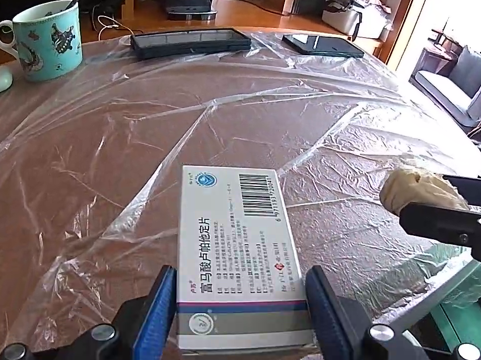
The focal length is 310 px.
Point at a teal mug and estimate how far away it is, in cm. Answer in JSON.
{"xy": [49, 41], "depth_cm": 25.7}
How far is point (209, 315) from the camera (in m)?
0.101
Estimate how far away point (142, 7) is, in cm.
127.2
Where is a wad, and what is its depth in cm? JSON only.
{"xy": [419, 192], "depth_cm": 14.6}
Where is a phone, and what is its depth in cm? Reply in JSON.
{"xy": [321, 45], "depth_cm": 45.2}
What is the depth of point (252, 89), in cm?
32.6
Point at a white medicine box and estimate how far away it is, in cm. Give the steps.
Location: (238, 245)
Edges: (178, 259), (297, 256)
Size in the image = √((297 − 178)² + (259 − 256)²) = 119 px
Physical size ≈ 4.8 cm
Depth = focal length × physical size / size in the image = 310 × 4.8 / 119 = 12.5 cm
